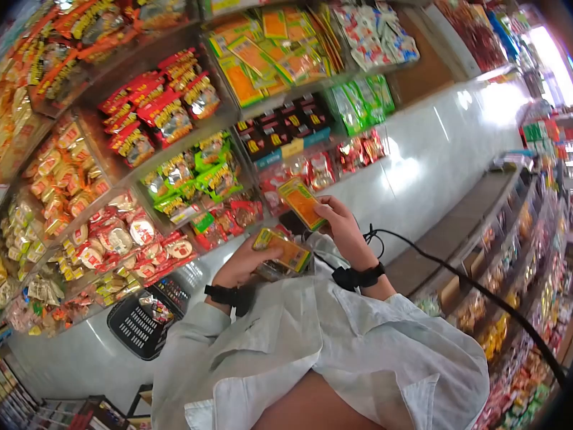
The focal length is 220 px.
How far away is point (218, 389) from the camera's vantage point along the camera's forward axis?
146 millimetres

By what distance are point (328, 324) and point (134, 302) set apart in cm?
149.4

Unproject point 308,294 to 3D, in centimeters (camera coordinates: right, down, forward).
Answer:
(3.9, 13.9, 37.0)

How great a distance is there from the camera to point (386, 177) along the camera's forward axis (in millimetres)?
1584

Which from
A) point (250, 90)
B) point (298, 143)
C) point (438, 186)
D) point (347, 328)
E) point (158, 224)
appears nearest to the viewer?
point (347, 328)

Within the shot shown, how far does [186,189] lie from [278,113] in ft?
1.157

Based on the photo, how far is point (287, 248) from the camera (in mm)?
458

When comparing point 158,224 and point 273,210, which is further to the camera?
point 273,210

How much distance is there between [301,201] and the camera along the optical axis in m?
0.457

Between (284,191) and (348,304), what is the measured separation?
25.6 centimetres

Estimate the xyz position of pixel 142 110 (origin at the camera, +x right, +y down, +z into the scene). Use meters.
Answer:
(-0.325, -0.243, 0.382)

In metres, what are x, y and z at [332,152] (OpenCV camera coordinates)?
(0.172, -0.233, 0.785)

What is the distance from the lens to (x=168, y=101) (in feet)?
1.239

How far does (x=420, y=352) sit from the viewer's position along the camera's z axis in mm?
189

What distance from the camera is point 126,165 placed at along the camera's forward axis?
408mm

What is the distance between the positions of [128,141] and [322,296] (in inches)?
19.76

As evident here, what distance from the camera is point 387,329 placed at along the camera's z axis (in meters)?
0.246

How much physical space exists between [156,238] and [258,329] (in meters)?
0.416

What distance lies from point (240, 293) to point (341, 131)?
1.829ft

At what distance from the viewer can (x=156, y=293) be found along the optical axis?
0.917 metres

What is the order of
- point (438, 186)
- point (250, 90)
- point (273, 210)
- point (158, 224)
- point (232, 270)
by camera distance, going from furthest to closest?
point (438, 186)
point (273, 210)
point (158, 224)
point (232, 270)
point (250, 90)

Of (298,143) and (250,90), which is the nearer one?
(250,90)

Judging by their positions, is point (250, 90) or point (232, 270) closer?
point (250, 90)
